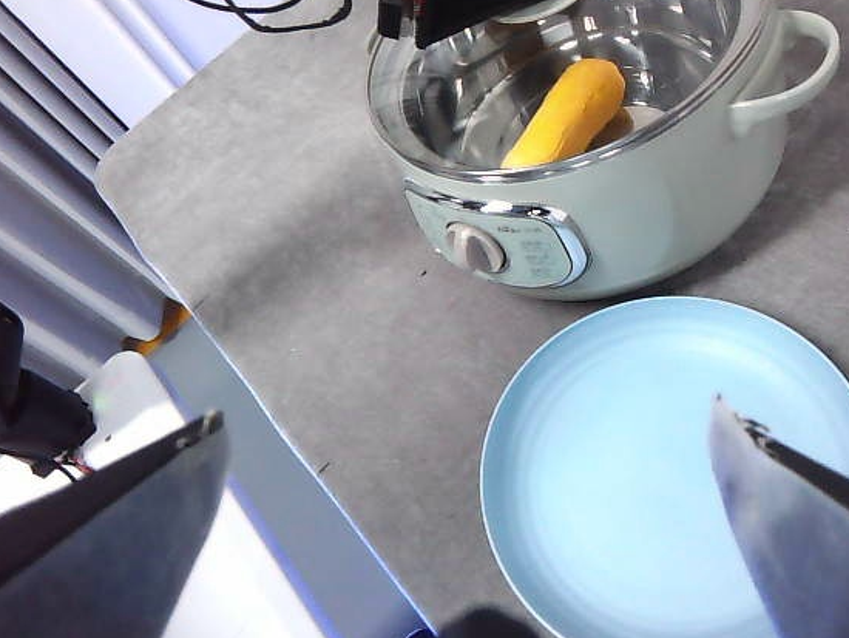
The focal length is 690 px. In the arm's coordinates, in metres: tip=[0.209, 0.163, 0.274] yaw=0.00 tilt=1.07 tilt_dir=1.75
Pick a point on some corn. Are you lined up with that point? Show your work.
Corn: at (567, 111)
Where the gripper would land if lowered straight down: below the image
Gap right in the image ~ 0.009 m
Gap up in the image ~ 0.309 m
Image right, in the arm's axes = (cos(yaw), sin(yaw)) = (cos(0.00), sin(0.00)) = (1.000, 0.000)
Image up, in the arm's axes = (-sin(yaw), cos(yaw)) = (0.000, 1.000)
Move = gap right * image right + gap up * image up = 0.009 * (1.000, 0.000) + 0.309 * (0.000, 1.000) = (0.009, 0.309) m
Goal = tip + move = (0.209, 0.163) + (0.009, 0.309) = (0.218, 0.472) m
Length of the move = sqrt(0.009**2 + 0.309**2) = 0.309 m
Lined up (within 0.02 m)? 0.309 >= 0.02, so no
